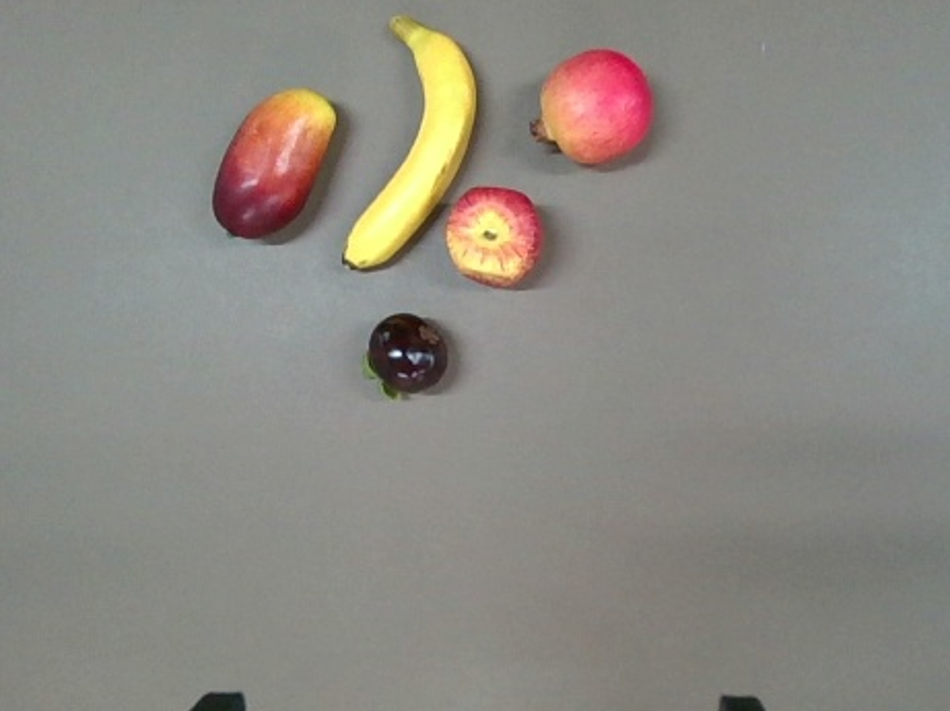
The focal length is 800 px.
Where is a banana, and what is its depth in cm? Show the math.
Pixel: (404, 205)
Edges: (395, 254), (440, 34)
Size in pixels = √((440 − 395)² + (254 − 34)²) = 225 px
Real size ≈ 16.3 cm
Depth = focal length × real size ÷ size in pixels = 800 × 16.3 ÷ 225 = 58.0 cm
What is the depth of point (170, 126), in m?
0.63
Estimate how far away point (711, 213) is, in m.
0.61
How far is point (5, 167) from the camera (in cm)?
64.7
